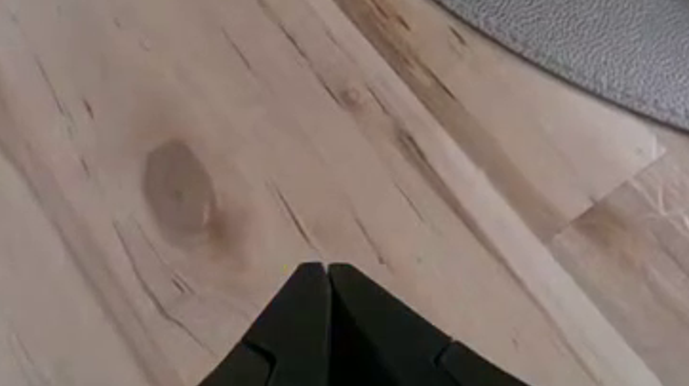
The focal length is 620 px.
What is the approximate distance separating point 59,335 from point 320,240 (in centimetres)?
6.3

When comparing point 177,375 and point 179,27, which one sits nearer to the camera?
point 177,375

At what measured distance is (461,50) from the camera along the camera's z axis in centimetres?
17.2

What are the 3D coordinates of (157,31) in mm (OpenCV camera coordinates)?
(-51, -44, 165)

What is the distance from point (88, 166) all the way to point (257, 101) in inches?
1.81

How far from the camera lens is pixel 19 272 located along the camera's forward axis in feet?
0.451

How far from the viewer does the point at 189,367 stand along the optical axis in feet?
0.442

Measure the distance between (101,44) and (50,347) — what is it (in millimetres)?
80

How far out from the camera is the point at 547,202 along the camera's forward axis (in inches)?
6.22

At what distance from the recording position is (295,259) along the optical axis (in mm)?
146

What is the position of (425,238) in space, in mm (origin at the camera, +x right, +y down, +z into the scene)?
(19, 11, 151)

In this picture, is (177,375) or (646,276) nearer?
(177,375)

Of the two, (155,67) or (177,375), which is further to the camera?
(155,67)

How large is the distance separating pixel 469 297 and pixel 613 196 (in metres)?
0.046

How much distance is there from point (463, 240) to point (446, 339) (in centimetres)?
7.4

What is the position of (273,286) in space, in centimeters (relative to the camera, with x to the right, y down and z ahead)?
(-1.7, 2.1, 14.3)

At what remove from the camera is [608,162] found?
6.45 inches

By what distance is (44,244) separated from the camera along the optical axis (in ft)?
0.461

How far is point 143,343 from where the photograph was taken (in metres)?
0.135

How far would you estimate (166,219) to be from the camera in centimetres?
14.6

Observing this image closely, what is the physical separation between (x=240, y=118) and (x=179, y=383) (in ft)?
0.217
